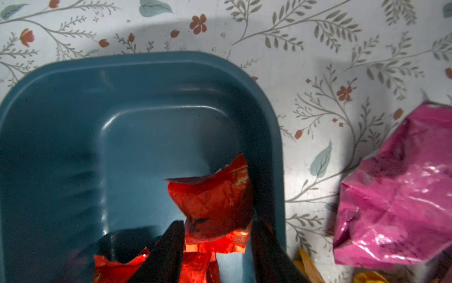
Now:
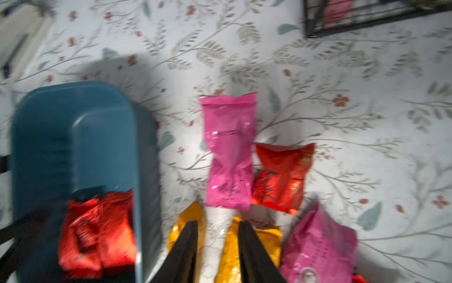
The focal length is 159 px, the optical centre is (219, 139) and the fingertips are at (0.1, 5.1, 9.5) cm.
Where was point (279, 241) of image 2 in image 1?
out of view
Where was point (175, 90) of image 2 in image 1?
[275, 81]
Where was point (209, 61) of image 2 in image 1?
[335, 43]
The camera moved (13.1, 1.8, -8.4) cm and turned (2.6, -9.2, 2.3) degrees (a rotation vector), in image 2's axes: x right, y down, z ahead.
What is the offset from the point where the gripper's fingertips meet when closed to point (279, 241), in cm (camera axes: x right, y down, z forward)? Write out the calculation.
Same point in image 1: out of view, so can't triangulate
Estimated depth ≈ 17.0 cm
Right of the camera ≈ 6.5 cm
Down from the camera ≈ 10.3 cm
Offset = (right, down, depth) − fingertips = (6.5, 10.3, 17.0) − (0.1, 5.1, 9.5) = (6.4, 5.2, 7.5) cm
Would the fingertips close on that exact spot? no
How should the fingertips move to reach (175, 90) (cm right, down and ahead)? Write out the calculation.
Same point in image 1: (275, 81)
Lens distortion: small
Without the rotation = (275, 81) rotated by (-2.6, 9.2, -2.3) degrees = (302, 82)
Disparity in x = 302 − 175 = 127 px
Pixels from centre = 302 − 219 = 83 px
Depth = (focal length × move right − pixels from centre × move ahead) / disparity = (159 × 13.1 − 83 × (-8.4)) / 127 = (2082.9 − (-697.2)) / 127 = 2780.1 / 127 = 21.9 cm
Right of the camera ≈ -6.1 cm
Down from the camera ≈ -6.2 cm
Offset = (right, down, depth) − fingertips = (-6.1, -6.2, 21.9) − (0.1, 5.1, 9.5) = (-6.2, -11.3, 12.4) cm
Would the fingertips close on that exact spot? no
